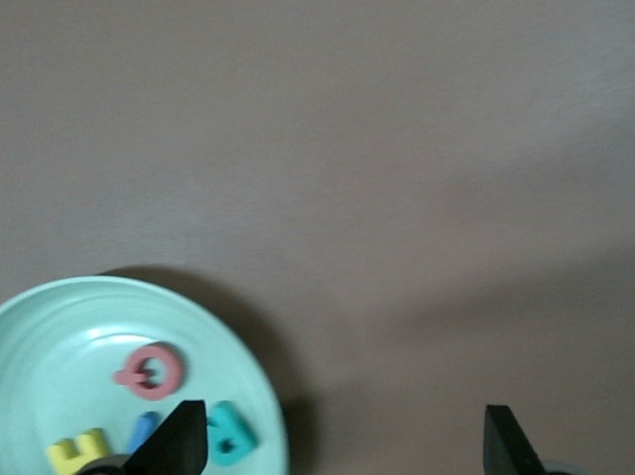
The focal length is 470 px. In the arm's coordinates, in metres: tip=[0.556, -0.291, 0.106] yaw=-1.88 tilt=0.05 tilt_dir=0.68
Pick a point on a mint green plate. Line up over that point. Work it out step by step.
Mint green plate: pixel (57, 341)
Going straight down, the gripper lands at: (367, 345)
Offset right in the picture ~ -0.184 m
Offset up in the picture ~ 0.005 m
Picture right, in the arm's axes = (cos(yaw), sin(yaw)) = (cos(-1.88), sin(-1.88)) = (-0.304, -0.953)
Picture up, in the arm's axes = (-sin(yaw), cos(yaw)) = (0.953, -0.304)
Move = offset right * picture right + offset up * picture up = -0.184 * (-0.304, -0.953) + 0.005 * (0.953, -0.304) = (0.061, 0.174) m
Target = tip + move = (0.556, -0.291) + (0.061, 0.174) = (0.617, -0.117) m
Length of the move = sqrt(0.061**2 + 0.174**2) = 0.184 m
Lined up before the move (within 0.02 m)? 0.184 >= 0.02, so no
